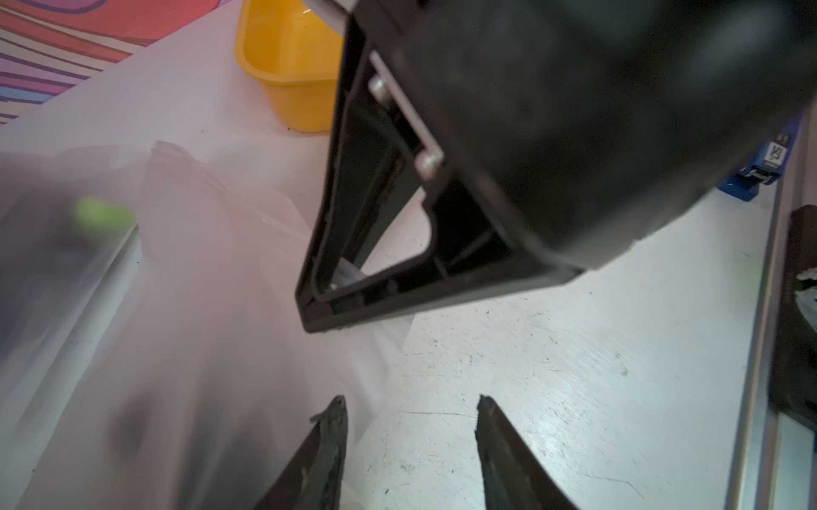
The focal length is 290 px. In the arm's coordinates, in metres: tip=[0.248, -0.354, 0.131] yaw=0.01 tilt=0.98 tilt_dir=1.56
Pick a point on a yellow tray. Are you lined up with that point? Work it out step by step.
Yellow tray: pixel (287, 46)
Where the gripper would land if lowered straight down: (404, 415)
Offset right in the picture ≈ -0.151 m
Offset up in the picture ≈ 0.381 m
Picture right, in the arm's axes = (cos(yaw), sin(yaw)) = (cos(0.01), sin(0.01)) = (1.000, 0.010)
Picture up, in the arm's axes = (-sin(yaw), cos(yaw)) = (-0.010, 1.000)
Move = offset right * picture right + offset up * picture up = -0.151 * (1.000, 0.010) + 0.381 * (-0.010, 1.000) = (-0.155, 0.379) m
Target = tip + move = (0.248, -0.354) + (-0.155, 0.379) = (0.093, 0.025) m
Distance to move = sqrt((-0.155)^2 + 0.379^2) = 0.409 m
Lined up (within 0.02 m)? 0.409 >= 0.02, so no
